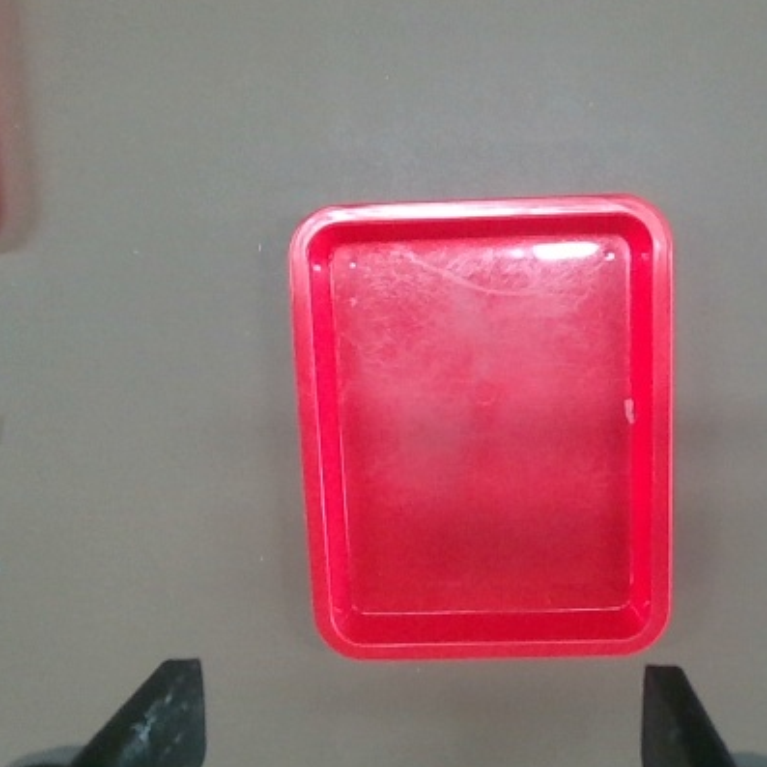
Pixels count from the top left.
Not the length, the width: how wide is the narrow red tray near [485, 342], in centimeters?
26.4 centimeters
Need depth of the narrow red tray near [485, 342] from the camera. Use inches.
21.8 inches
